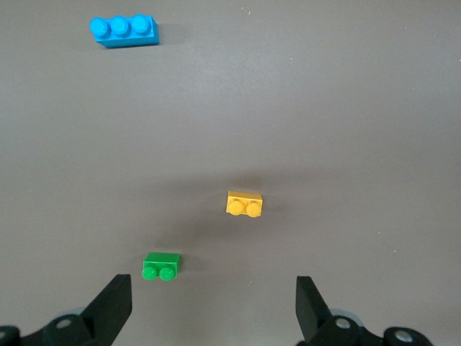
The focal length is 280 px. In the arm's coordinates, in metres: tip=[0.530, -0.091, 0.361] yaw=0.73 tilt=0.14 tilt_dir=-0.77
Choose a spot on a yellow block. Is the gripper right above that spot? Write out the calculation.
Yellow block: pixel (245, 205)
Going straight down, the gripper lands at: (225, 164)
Offset right in the picture ~ 0.035 m
Offset up in the picture ~ -0.066 m
Picture right, in the arm's axes = (cos(yaw), sin(yaw)) = (cos(0.73), sin(0.73)) = (0.745, 0.667)
Picture up, in the arm's axes = (-sin(yaw), cos(yaw)) = (-0.667, 0.745)
Move = offset right * picture right + offset up * picture up = 0.035 * (0.745, 0.667) + (-0.066) * (-0.667, 0.745) = (0.070, -0.026) m
Target = tip + move = (0.530, -0.091) + (0.070, -0.026) = (0.600, -0.117) m
Distance to move = sqrt(0.070**2 + (-0.026)**2) = 0.075 m
Lined up (within 0.02 m)? 0.075 >= 0.02, so no
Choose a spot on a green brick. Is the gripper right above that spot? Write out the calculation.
Green brick: pixel (162, 265)
Going straight down, the gripper lands at: (225, 164)
Offset right in the picture ~ -0.121 m
Offset up in the picture ~ -0.179 m
Picture right, in the arm's axes = (cos(yaw), sin(yaw)) = (cos(0.73), sin(0.73)) = (0.745, 0.667)
Picture up, in the arm's axes = (-sin(yaw), cos(yaw)) = (-0.667, 0.745)
Move = offset right * picture right + offset up * picture up = -0.121 * (0.745, 0.667) + (-0.179) * (-0.667, 0.745) = (0.029, -0.214) m
Target = tip + move = (0.530, -0.091) + (0.029, -0.214) = (0.559, -0.305) m
Distance to move = sqrt(0.029**2 + (-0.214)**2) = 0.216 m
Lined up (within 0.02 m)? 0.216 >= 0.02, so no
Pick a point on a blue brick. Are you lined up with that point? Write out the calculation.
Blue brick: pixel (124, 29)
Going straight down, the gripper lands at: (225, 164)
Offset right in the picture ~ -0.148 m
Offset up in the picture ~ 0.224 m
Picture right, in the arm's axes = (cos(yaw), sin(yaw)) = (cos(0.73), sin(0.73)) = (0.745, 0.667)
Picture up, in the arm's axes = (-sin(yaw), cos(yaw)) = (-0.667, 0.745)
Move = offset right * picture right + offset up * picture up = -0.148 * (0.745, 0.667) + 0.224 * (-0.667, 0.745) = (-0.260, 0.068) m
Target = tip + move = (0.530, -0.091) + (-0.260, 0.068) = (0.270, -0.023) m
Distance to move = sqrt((-0.260)**2 + 0.068**2) = 0.269 m
Lined up (within 0.02 m)? 0.269 >= 0.02, so no
